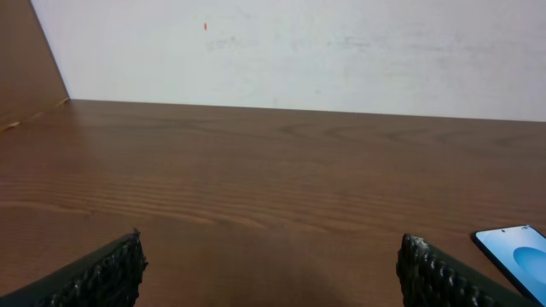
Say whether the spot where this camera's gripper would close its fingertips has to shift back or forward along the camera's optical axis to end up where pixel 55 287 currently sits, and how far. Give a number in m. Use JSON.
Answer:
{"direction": "back", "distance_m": 0.035}

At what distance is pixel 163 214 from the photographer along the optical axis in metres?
0.337

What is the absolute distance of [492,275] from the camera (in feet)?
0.888

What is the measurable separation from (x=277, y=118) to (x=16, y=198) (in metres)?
0.426

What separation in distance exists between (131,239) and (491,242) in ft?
1.155

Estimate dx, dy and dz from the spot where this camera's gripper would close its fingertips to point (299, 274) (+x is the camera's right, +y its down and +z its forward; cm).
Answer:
(2.5, 8.4, 17.5)

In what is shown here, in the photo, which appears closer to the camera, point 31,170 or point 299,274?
point 299,274

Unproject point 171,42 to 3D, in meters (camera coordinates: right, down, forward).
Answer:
(-0.215, -0.231, 0.571)

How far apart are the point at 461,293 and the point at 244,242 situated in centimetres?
25.5

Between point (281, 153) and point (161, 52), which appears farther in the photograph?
point (161, 52)

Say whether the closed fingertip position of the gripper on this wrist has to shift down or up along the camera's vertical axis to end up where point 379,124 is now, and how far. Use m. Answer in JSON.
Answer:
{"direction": "up", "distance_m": 0.093}

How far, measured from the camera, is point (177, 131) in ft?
1.720

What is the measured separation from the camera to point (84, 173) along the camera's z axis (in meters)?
0.406

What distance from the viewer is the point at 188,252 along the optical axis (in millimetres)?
290

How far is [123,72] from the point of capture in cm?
61.3

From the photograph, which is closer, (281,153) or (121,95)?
(281,153)

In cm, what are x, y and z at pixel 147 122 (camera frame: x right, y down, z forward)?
(-25.7, -6.3, 55.6)

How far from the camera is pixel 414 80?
56.5cm

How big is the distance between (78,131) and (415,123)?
2.178 ft

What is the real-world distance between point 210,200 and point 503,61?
0.606 metres

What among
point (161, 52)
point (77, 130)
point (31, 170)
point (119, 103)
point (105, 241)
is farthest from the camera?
point (119, 103)

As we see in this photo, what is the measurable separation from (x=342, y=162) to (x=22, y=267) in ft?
1.335

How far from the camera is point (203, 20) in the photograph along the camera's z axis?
0.545 meters

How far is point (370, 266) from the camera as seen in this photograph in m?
0.279

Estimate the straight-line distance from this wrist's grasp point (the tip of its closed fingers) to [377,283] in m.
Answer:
0.214

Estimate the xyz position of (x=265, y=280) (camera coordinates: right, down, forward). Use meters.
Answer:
(-0.009, 0.121, 0.264)

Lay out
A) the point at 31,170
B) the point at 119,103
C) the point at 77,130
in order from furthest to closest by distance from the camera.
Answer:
the point at 119,103 > the point at 77,130 > the point at 31,170
